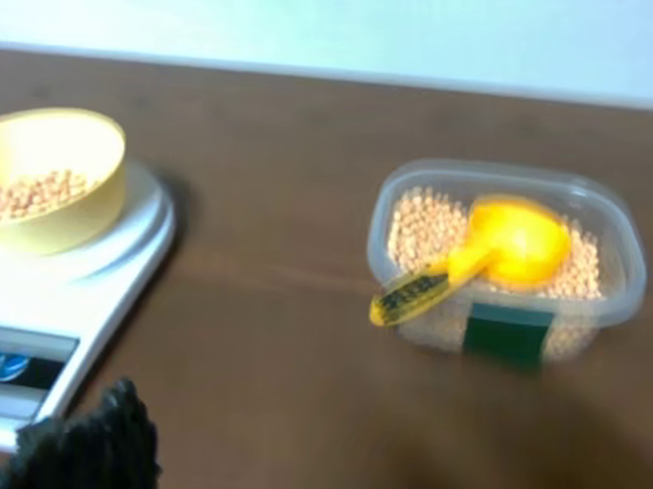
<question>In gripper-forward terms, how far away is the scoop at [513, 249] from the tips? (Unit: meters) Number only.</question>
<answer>0.212</answer>
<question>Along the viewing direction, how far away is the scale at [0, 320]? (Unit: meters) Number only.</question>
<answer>0.305</answer>
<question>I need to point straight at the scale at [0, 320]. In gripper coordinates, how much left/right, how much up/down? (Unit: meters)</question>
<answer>0.231 left / 0.104 down</answer>
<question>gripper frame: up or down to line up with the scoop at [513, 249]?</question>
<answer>down</answer>
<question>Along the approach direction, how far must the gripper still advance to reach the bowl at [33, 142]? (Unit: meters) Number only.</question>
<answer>0.283</answer>
